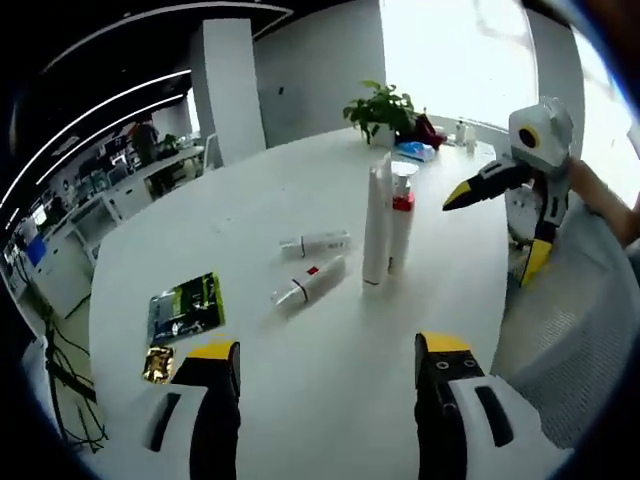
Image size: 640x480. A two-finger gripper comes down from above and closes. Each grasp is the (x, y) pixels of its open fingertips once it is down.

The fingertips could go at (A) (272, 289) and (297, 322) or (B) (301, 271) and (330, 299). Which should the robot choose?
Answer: B

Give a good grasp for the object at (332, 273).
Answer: [[286, 279], [309, 315]]

